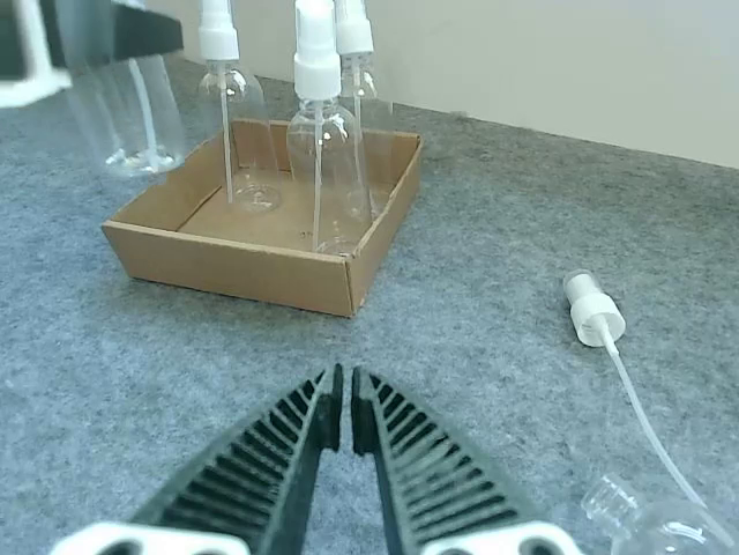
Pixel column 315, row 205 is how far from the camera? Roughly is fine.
~12 inches
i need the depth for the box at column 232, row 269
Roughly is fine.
~11 inches
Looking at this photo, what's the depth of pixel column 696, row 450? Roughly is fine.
~9 inches
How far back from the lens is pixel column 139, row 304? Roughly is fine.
~12 inches
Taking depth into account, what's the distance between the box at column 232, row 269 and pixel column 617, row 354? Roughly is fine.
~8 inches
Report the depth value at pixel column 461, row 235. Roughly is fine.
~13 inches
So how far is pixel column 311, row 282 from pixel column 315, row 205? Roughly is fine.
~2 inches
